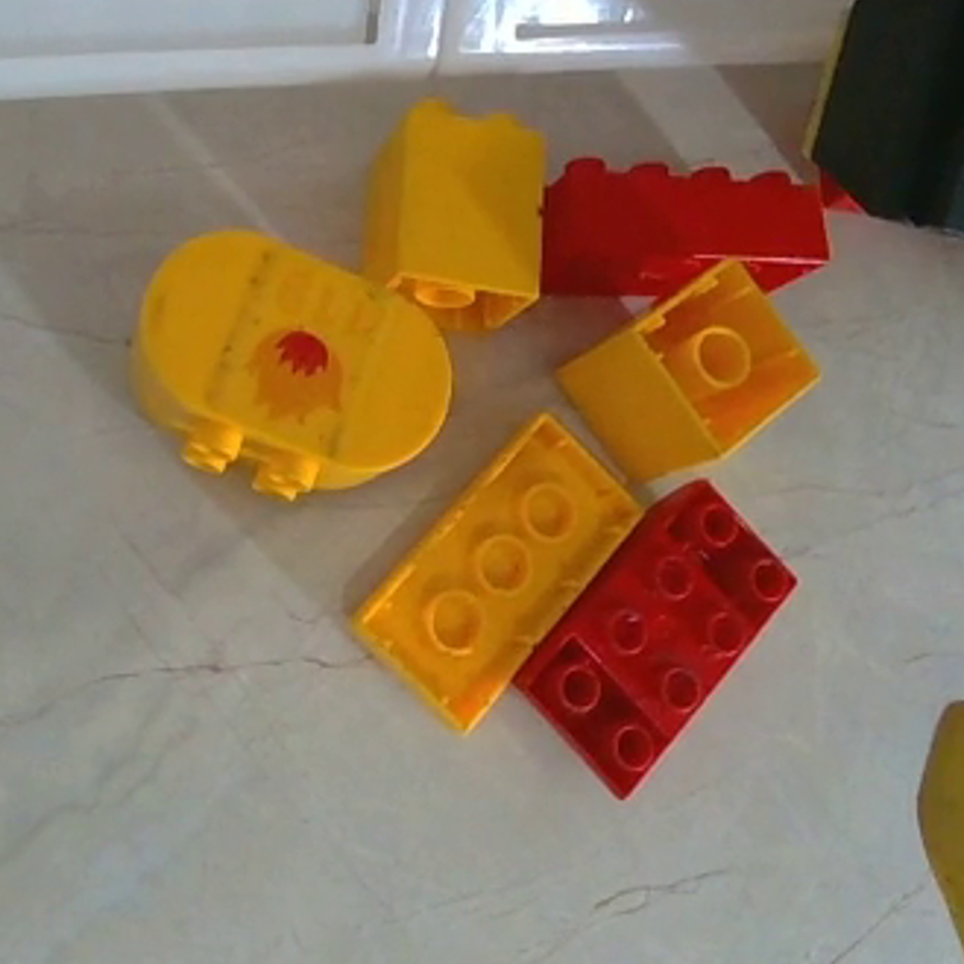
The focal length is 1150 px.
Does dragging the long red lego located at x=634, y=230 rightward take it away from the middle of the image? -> Yes
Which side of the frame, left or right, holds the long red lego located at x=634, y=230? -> Right
